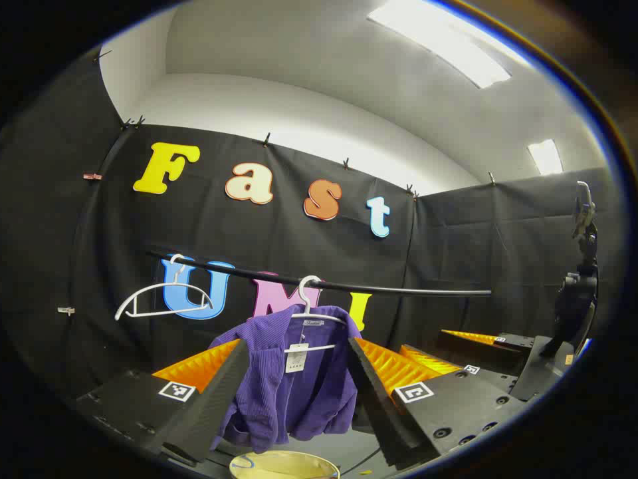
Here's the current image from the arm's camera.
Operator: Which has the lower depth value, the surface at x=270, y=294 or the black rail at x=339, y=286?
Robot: black rail at x=339, y=286
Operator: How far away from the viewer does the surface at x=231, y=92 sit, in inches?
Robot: 53.0
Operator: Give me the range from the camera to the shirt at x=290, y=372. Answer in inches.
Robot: 16.0
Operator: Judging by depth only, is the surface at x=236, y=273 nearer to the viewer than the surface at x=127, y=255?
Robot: Yes.
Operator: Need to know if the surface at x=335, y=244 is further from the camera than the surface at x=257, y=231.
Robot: Yes.
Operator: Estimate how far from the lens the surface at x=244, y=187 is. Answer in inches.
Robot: 36.4
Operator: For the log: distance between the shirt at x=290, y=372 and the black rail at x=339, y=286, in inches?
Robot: 10.6
